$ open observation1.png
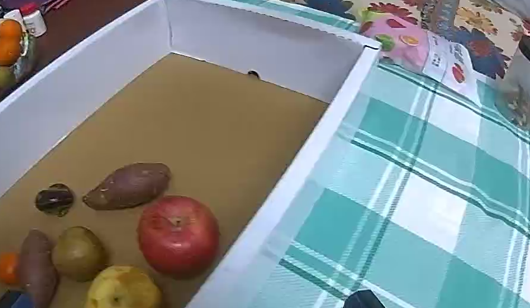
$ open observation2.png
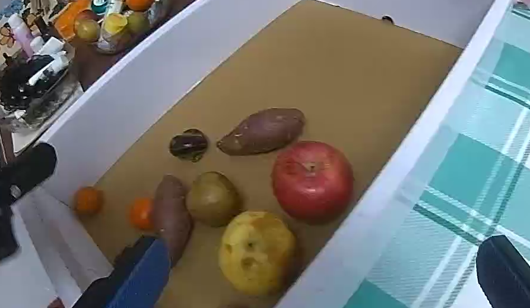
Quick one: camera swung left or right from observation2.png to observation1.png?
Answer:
right
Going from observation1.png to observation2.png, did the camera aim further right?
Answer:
no
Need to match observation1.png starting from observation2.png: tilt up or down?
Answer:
up
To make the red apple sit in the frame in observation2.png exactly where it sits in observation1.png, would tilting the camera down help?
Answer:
no
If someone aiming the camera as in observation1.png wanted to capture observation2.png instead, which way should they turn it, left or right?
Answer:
left
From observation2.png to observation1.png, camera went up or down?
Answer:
up
